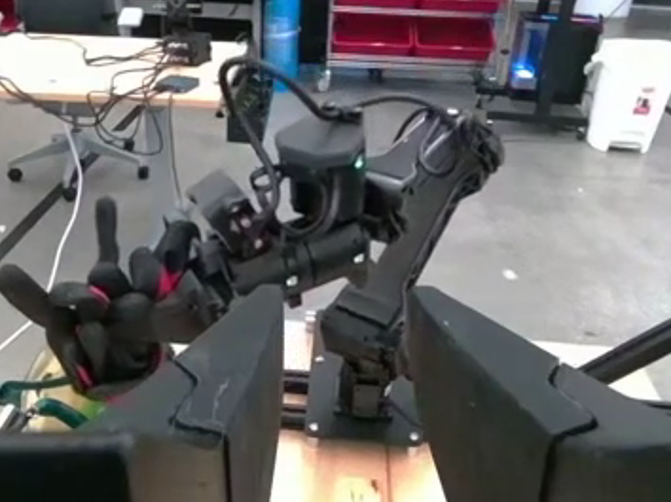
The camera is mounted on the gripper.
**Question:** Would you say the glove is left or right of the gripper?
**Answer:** Left.

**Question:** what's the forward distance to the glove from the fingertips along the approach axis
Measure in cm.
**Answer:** 26.0 cm.

